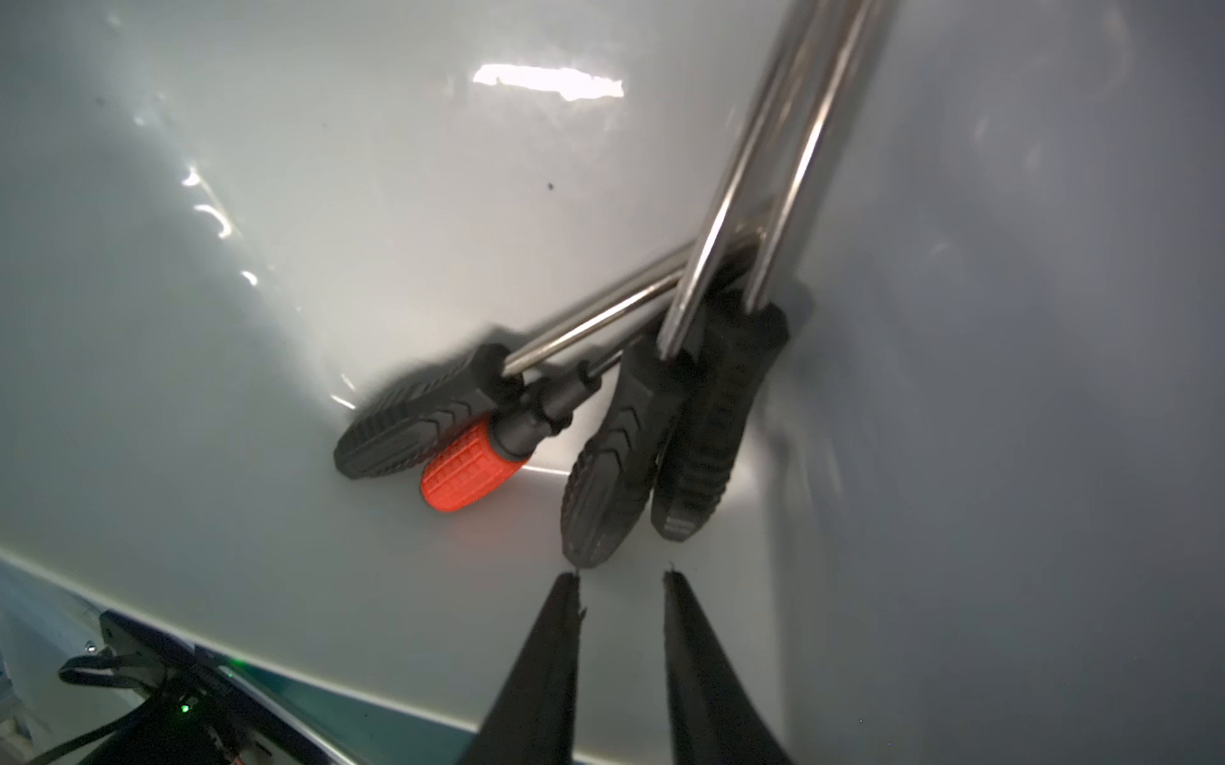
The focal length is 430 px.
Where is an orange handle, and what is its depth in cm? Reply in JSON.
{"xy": [469, 468], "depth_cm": 12.7}
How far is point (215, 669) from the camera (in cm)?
29.5
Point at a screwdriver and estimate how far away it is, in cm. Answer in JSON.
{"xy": [415, 418], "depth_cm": 12.0}
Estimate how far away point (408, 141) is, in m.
0.098
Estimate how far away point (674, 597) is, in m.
0.087
